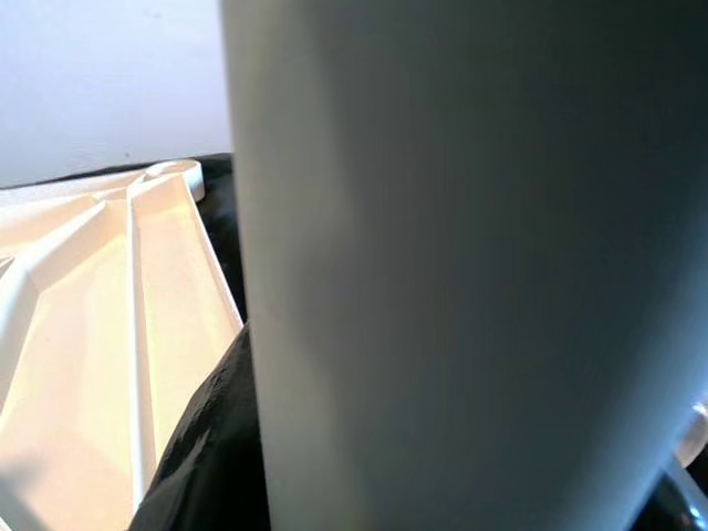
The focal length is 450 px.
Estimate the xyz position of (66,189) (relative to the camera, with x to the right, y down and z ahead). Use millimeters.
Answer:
(-234, -57, 359)

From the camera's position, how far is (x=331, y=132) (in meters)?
0.054

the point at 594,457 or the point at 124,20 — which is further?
the point at 124,20

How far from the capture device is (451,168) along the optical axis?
50 mm

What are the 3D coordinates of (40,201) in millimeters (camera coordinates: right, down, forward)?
(-245, -45, 344)

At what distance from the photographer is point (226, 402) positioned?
0.061 meters

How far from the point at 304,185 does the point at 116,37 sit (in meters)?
0.641

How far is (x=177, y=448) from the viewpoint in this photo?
5.9cm

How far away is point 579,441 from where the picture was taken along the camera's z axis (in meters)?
0.054

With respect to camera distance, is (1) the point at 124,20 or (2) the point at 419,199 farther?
(1) the point at 124,20

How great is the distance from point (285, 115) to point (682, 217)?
0.156ft

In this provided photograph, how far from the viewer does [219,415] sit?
0.060 m

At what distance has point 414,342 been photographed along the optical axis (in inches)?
2.14

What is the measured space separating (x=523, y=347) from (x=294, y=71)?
0.157 ft

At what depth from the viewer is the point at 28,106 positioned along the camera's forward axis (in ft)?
1.823

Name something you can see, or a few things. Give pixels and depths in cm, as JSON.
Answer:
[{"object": "leg", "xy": [465, 278], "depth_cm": 5.2}]
